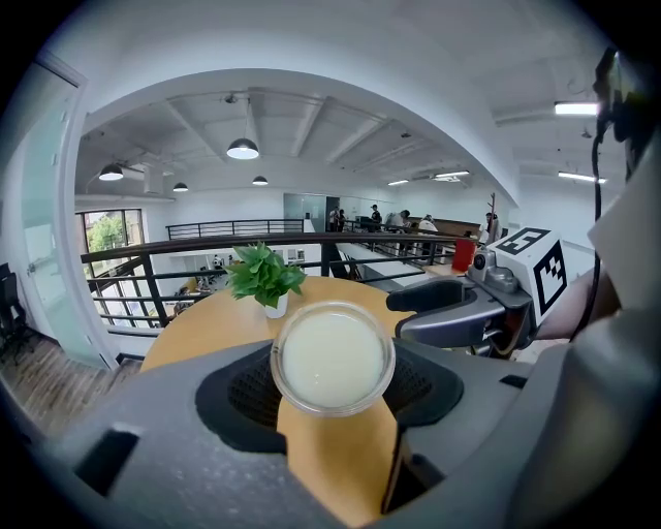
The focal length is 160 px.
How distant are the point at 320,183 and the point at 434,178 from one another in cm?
440.4

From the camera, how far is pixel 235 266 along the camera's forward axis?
0.387 metres

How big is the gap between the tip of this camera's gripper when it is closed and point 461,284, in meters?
0.156

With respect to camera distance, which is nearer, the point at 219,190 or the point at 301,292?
the point at 301,292

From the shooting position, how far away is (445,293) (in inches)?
6.75

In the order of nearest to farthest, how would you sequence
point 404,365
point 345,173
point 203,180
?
1. point 404,365
2. point 203,180
3. point 345,173

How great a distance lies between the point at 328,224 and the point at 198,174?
5.497 m

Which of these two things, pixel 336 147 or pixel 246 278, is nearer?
pixel 246 278

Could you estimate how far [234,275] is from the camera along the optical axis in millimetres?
384

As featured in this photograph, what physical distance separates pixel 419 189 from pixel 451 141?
5.365 meters

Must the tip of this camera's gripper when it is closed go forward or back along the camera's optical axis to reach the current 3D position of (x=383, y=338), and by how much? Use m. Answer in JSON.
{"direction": "back", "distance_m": 0.036}

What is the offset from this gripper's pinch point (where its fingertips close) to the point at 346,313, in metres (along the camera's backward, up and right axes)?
(0.028, 0.026, 0.001)

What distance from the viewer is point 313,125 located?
3351 mm

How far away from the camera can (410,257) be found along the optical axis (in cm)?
149.4

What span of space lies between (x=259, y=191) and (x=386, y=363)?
6.598 meters

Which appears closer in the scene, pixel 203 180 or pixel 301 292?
pixel 301 292

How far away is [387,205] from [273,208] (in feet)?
16.669

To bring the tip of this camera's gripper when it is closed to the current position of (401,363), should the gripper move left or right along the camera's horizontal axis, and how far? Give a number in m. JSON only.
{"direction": "right", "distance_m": 0.027}

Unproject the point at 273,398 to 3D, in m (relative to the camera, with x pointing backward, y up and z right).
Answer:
(-0.067, -0.075, -0.031)

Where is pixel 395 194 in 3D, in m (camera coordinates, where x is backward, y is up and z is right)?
(-6.678, 3.190, 3.093)

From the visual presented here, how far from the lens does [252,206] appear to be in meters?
5.511

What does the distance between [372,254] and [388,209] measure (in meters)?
3.623

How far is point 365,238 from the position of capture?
1.209 m

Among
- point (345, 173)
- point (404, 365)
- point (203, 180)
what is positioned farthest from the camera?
point (345, 173)

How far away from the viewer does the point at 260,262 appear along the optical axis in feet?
1.265

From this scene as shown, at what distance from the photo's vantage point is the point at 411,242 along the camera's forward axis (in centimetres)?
140.6

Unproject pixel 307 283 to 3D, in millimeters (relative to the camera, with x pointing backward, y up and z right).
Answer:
(-847, -116, -120)
